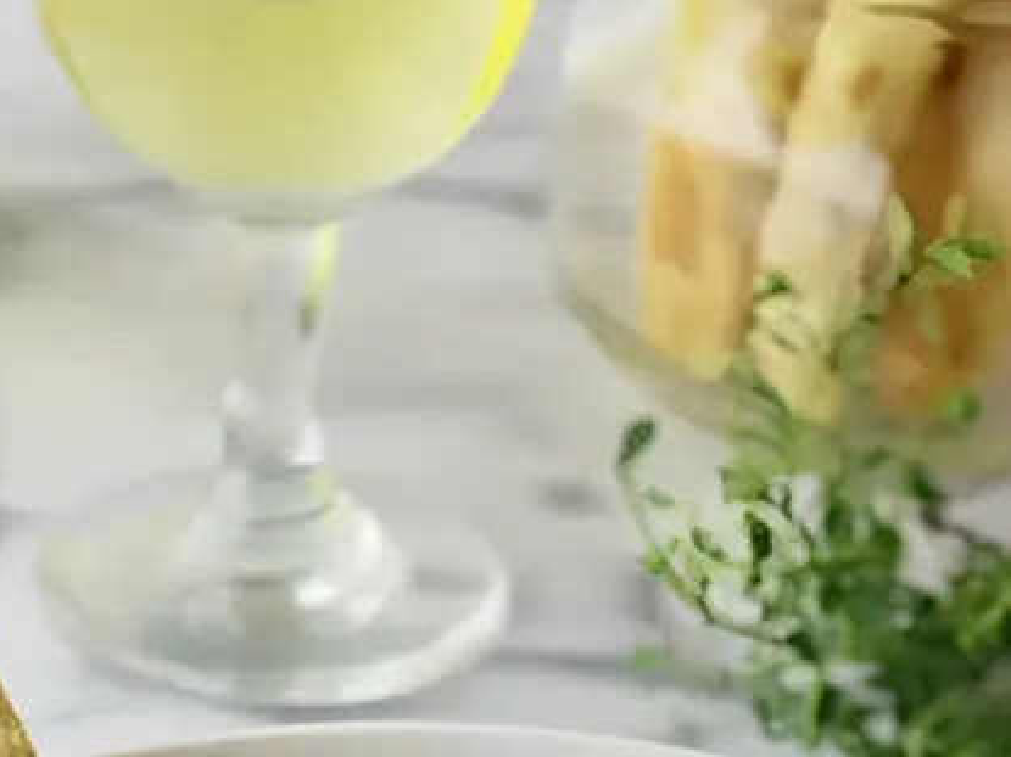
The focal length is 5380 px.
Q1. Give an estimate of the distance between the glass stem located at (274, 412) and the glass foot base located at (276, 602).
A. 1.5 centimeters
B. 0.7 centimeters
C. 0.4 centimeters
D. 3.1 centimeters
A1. D

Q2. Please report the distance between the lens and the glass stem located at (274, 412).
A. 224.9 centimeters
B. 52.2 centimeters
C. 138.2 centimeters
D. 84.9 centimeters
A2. D

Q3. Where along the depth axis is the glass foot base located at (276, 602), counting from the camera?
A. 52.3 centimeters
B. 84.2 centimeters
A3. B

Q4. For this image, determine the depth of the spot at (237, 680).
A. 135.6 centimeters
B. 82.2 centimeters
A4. B

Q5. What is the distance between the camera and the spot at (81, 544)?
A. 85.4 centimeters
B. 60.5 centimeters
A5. A

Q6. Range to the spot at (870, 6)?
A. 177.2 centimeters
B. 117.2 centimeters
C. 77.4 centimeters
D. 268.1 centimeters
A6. C

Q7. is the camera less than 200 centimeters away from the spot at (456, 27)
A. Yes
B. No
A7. A

